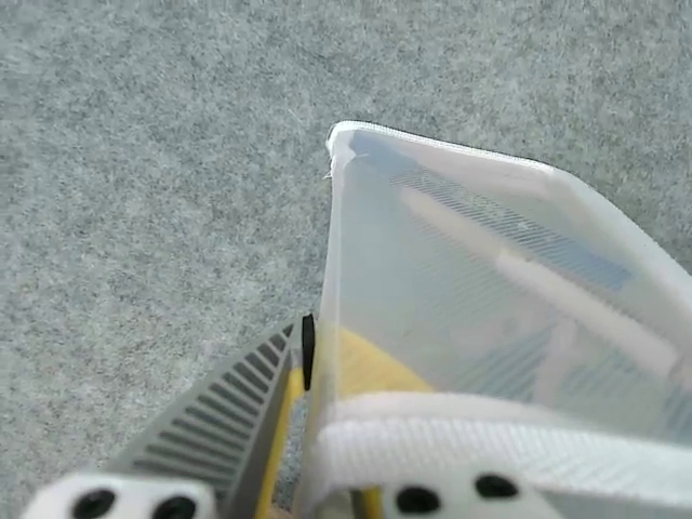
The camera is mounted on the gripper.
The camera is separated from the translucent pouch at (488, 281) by 187 millimeters.
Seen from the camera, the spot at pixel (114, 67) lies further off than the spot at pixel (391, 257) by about 59 millimeters.
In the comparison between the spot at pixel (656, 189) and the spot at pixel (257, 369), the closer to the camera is the spot at pixel (257, 369).
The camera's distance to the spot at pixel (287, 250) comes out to 262 millimeters.
